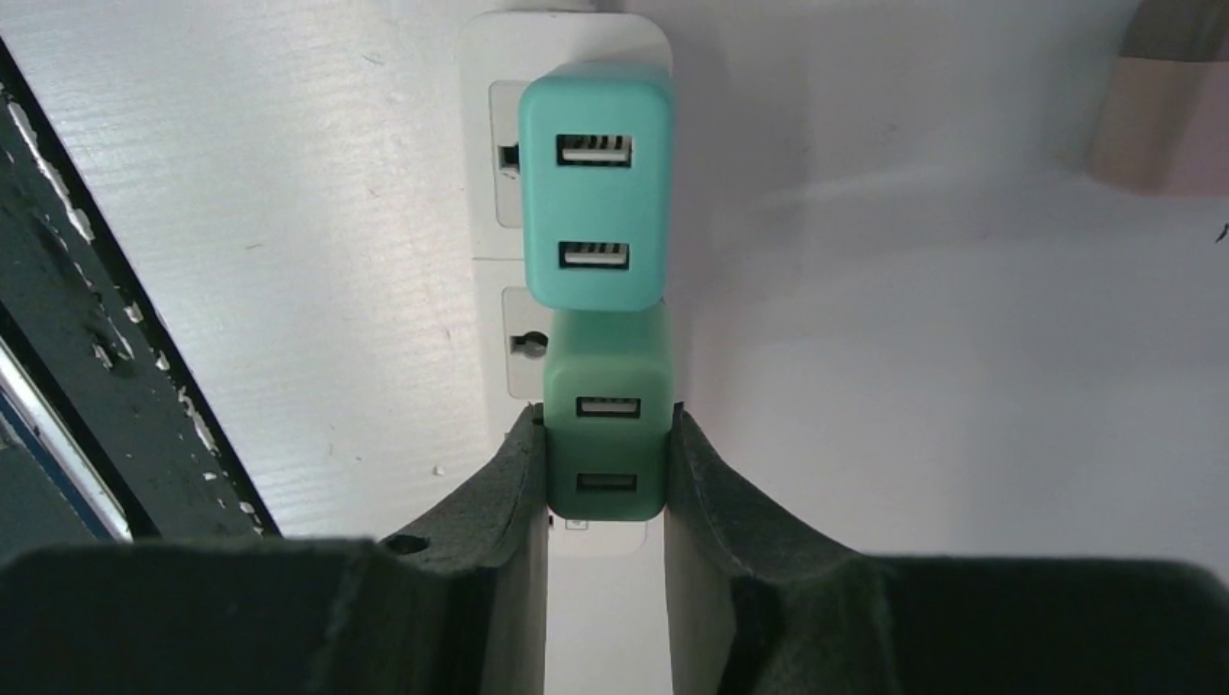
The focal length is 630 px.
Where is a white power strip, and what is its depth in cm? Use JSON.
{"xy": [518, 44], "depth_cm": 15.4}
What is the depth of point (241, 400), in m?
0.213
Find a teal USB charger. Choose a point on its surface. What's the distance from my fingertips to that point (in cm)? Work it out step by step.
Where the fingertips would meet: pixel (613, 418), depth ≈ 14.9 cm
Teal USB charger: pixel (599, 104), depth ≈ 11.4 cm
Ahead = object depth − fingertip depth = 11.4 − 14.9 = -3.5 cm
Right of the fingertips ≈ -0.2 cm
Down from the fingertips ≈ -6.1 cm
Distance = √(ahead² + right² + down²) = √((-3.5)² + (-0.2)² + (-6.1)²) = 7.0 cm
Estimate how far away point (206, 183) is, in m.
0.179
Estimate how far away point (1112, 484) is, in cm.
22.8
